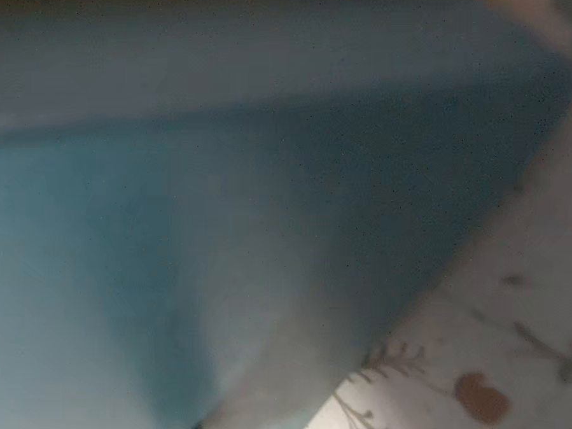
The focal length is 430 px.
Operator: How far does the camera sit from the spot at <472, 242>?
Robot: 2.6 in
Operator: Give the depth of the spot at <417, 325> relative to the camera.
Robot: 3.2 in
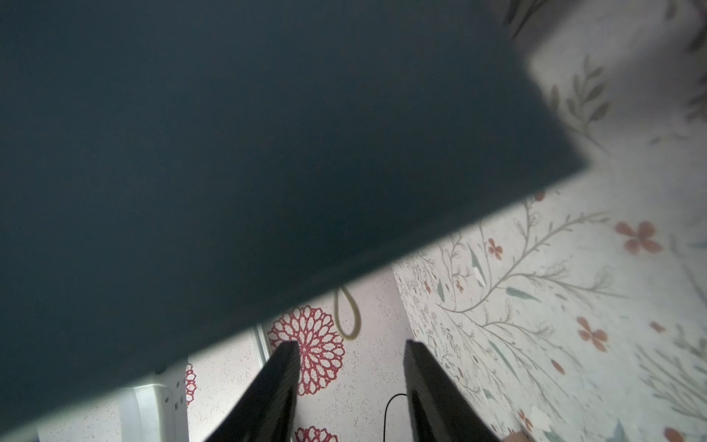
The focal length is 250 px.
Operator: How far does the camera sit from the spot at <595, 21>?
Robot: 3.1 in
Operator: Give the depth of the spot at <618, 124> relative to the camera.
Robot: 3.2 in
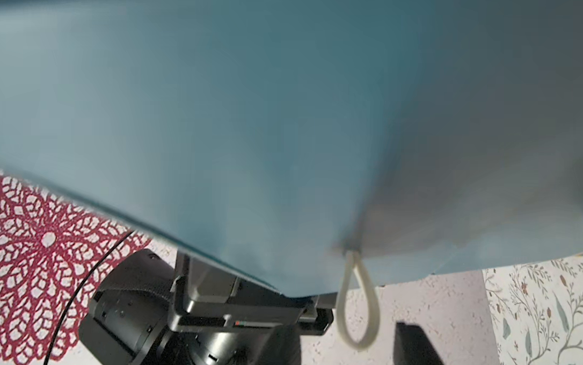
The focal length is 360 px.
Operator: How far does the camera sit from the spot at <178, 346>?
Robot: 11.7 in
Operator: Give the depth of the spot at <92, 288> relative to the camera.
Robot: 28.0 in
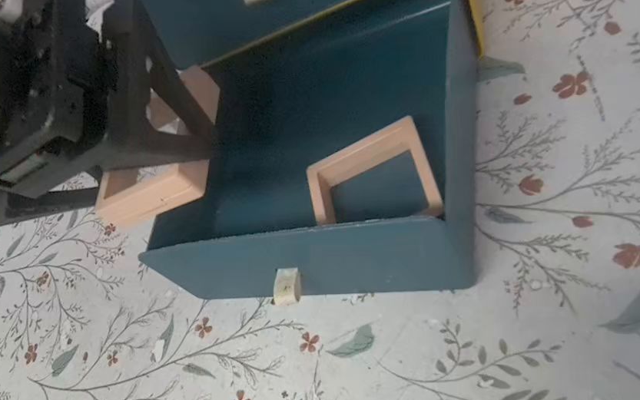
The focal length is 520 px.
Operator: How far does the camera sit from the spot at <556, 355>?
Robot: 9.9 in
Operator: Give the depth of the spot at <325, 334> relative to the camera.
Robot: 12.0 in
